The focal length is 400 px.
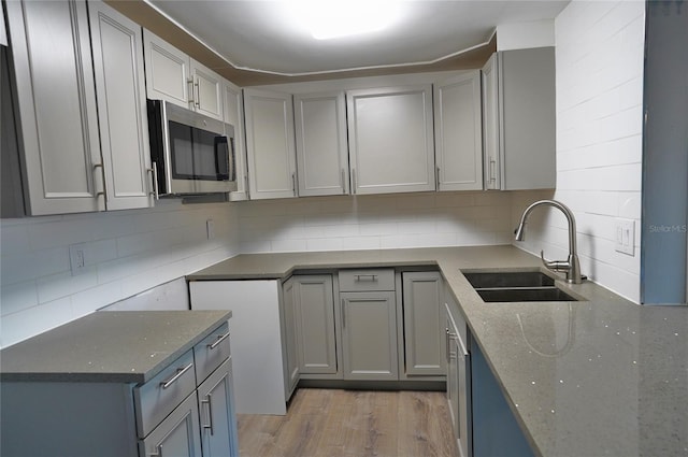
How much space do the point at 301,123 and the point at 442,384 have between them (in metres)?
2.15

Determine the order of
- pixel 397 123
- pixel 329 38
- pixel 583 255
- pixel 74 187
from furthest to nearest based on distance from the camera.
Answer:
1. pixel 397 123
2. pixel 329 38
3. pixel 583 255
4. pixel 74 187

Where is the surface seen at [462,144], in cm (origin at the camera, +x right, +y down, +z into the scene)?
(83, -59, 278)

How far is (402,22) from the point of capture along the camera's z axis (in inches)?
86.8

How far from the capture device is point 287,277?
8.87ft

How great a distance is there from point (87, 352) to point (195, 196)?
1.26 meters

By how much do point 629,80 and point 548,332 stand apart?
40.2 inches

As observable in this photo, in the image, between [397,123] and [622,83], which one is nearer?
[622,83]

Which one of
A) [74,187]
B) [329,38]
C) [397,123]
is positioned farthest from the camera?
[397,123]

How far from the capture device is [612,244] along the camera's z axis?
5.53 feet

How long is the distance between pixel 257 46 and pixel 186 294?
64.4 inches

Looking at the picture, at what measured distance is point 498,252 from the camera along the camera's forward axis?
2.90m

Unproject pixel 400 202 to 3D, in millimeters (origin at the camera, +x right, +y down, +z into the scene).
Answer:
(466, -213, 3277)

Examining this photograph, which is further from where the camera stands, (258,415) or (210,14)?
(258,415)

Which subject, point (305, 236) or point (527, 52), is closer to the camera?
point (527, 52)

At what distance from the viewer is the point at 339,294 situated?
2.80 metres

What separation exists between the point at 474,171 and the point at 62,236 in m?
2.38

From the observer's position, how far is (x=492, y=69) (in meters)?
2.41

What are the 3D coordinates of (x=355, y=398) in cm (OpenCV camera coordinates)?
(8, 118, 276)

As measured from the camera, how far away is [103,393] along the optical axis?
3.94ft

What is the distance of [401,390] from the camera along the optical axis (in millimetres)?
2834

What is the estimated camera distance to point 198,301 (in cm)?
258

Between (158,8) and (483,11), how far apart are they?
1677 millimetres
